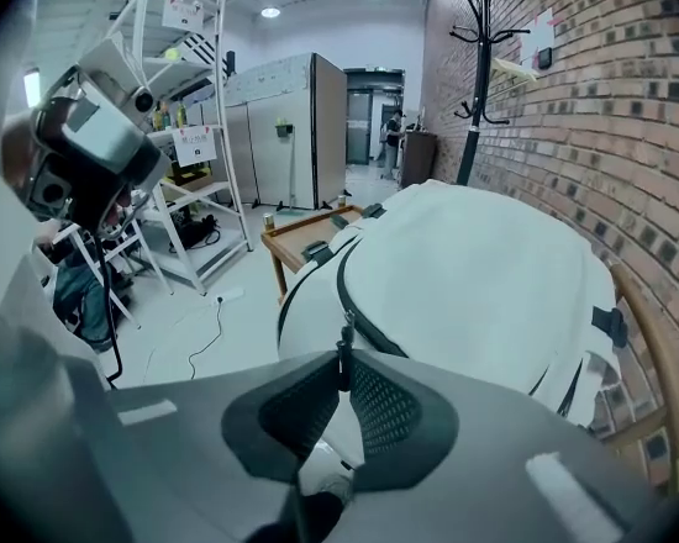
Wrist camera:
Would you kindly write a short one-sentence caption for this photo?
A gripper reaches toward the zipper of a white backpack resting on a wooden chair beside a brick wall.
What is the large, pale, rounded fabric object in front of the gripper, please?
A backpack
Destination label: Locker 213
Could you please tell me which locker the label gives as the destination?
Locker 213
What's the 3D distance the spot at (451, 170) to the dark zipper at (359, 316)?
approx 6.9 feet
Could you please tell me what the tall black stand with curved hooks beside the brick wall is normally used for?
Hanging coats and bags
